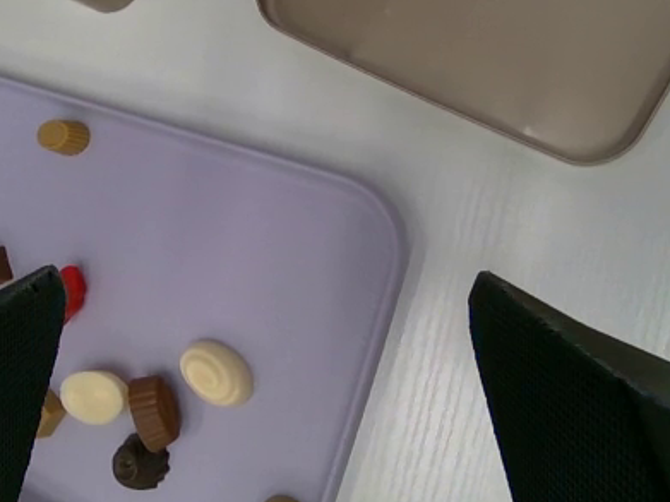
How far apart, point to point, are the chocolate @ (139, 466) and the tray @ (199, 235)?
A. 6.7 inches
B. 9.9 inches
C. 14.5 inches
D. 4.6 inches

D. 4.6 inches

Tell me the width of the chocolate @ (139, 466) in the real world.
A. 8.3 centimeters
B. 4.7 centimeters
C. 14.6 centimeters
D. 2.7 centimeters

D. 2.7 centimeters

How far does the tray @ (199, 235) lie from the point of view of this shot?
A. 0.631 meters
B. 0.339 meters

B. 0.339 meters

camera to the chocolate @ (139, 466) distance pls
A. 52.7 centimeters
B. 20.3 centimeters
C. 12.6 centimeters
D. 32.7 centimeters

D. 32.7 centimeters

